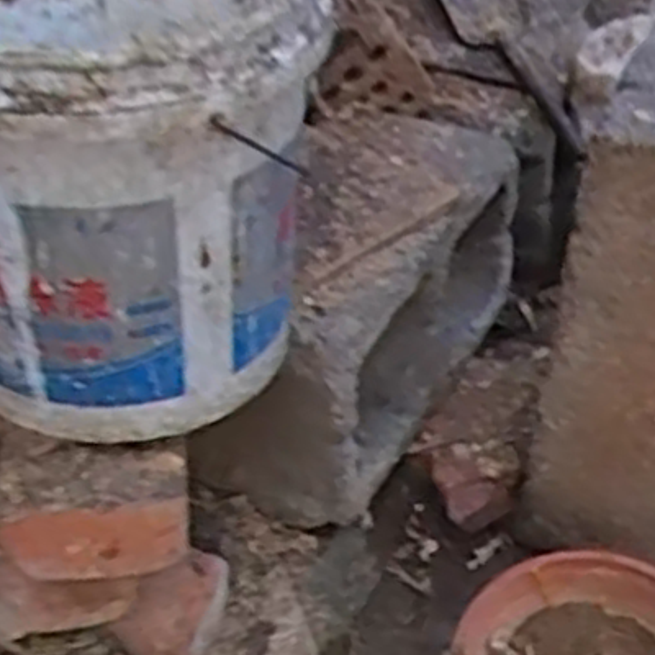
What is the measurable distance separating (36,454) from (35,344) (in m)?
0.085

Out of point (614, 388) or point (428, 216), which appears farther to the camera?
point (428, 216)

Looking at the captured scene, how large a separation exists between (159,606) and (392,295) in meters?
0.292

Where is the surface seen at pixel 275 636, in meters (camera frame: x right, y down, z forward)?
(-0.037, 0.223, 0.807)

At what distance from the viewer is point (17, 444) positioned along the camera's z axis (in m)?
0.707

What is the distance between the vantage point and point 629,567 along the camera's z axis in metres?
0.773

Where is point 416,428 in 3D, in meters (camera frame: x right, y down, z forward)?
(0.078, 0.089, 0.995)

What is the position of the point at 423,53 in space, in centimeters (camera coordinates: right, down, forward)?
(10.1, -28.6, 122.4)

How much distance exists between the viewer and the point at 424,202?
94.8cm

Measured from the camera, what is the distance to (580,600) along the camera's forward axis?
2.589 feet

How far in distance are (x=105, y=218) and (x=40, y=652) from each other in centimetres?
29.2

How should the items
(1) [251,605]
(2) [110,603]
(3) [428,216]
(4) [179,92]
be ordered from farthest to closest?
(3) [428,216], (1) [251,605], (2) [110,603], (4) [179,92]

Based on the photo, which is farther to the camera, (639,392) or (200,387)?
(639,392)

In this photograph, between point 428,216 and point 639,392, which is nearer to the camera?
point 639,392

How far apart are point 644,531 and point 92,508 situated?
45.5 centimetres

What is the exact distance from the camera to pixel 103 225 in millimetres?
604

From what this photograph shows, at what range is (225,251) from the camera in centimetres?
65.1

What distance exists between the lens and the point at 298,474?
881mm

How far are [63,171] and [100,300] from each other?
0.088 metres

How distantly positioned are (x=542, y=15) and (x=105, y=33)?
61.0cm

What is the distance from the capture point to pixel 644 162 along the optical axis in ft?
2.455

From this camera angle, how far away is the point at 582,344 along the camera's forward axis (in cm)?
83.7

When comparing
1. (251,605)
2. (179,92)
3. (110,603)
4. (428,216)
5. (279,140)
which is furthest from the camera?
(428,216)
